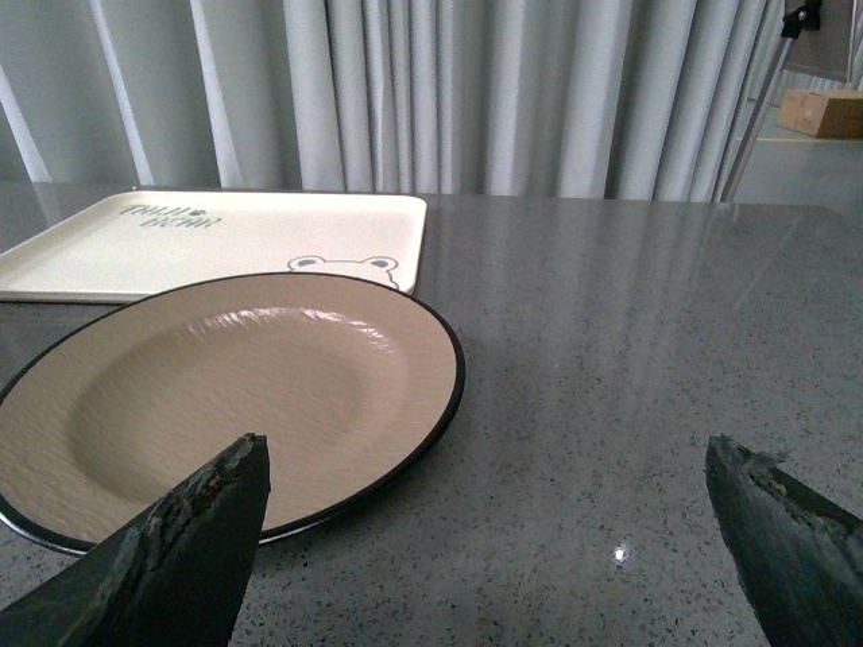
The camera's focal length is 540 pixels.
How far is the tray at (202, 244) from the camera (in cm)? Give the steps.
True size ≈ 38.7 cm
Edge pixels: (12, 247), (421, 247)
Size in pixels = 421 - 12 = 409 px
Depth = focal length × true size / size in pixels = 540 × 38.7 / 409 = 51.1 cm
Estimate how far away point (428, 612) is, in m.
0.212
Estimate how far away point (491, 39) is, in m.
0.638
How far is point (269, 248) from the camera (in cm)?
53.7
